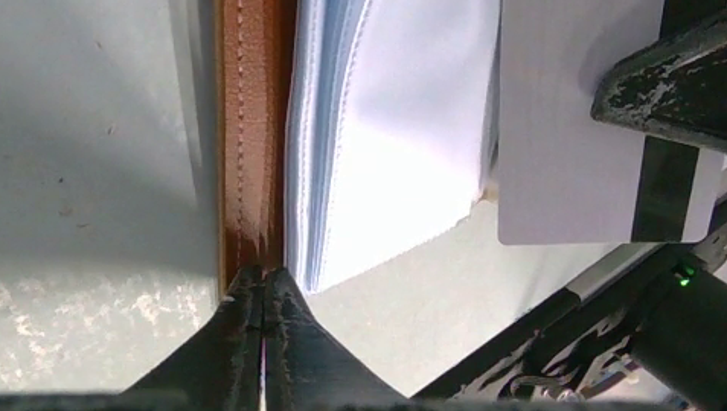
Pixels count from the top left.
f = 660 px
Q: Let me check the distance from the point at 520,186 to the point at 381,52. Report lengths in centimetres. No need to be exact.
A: 7
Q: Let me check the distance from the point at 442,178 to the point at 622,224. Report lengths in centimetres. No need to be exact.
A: 5
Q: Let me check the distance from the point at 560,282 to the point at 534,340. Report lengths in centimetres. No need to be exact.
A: 3
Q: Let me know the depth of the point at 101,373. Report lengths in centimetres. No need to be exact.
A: 14
